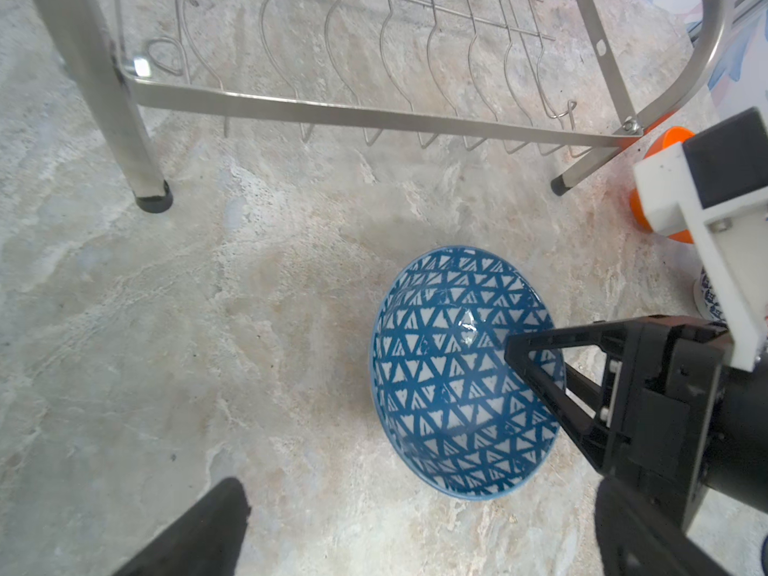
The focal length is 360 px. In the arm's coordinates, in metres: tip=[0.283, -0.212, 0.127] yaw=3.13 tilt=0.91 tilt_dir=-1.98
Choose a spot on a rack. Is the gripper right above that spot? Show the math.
Rack: pixel (456, 101)
Where the gripper would land: (327, 458)
Gap right in the picture ≈ 0.085 m
Gap up in the picture ≈ 0.256 m
Picture right, in the arm's axes = (cos(yaw), sin(yaw)) = (cos(3.13), sin(3.13)) = (-1.000, 0.012)
Picture up, in the arm's axes = (-sin(yaw), cos(yaw)) = (-0.012, -1.000)
Move = gap right · picture right + gap up · picture up = 0.085 · (-1.000, 0.012) + 0.256 · (-0.012, -1.000) = (-0.088, -0.255) m
Target = tip + move = (0.283, -0.212) + (-0.088, -0.255) = (0.195, -0.467) m
Distance to move = √((-0.088)² + (-0.255)²) = 0.270 m
Lined up (within 0.02 m)? 0.270 ≥ 0.02, so no
